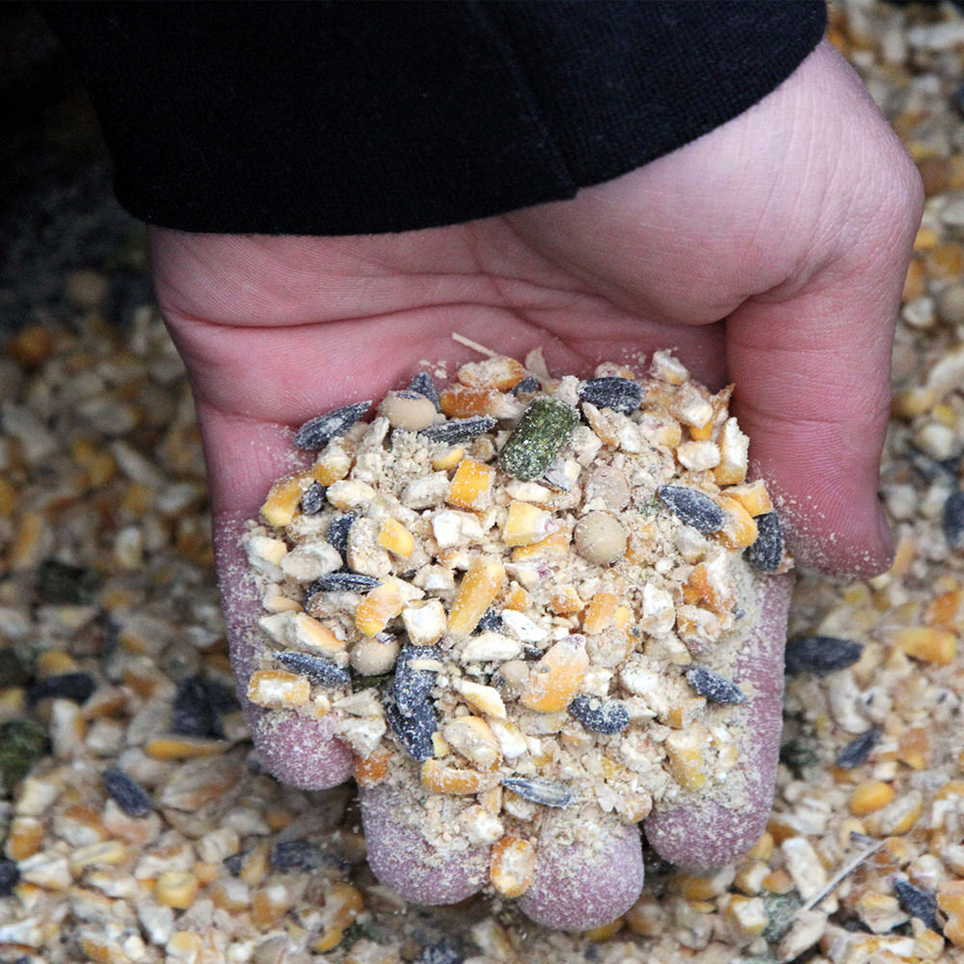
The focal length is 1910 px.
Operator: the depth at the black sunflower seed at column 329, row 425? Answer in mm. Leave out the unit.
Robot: 255
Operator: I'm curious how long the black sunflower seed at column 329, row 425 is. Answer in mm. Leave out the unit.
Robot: 12
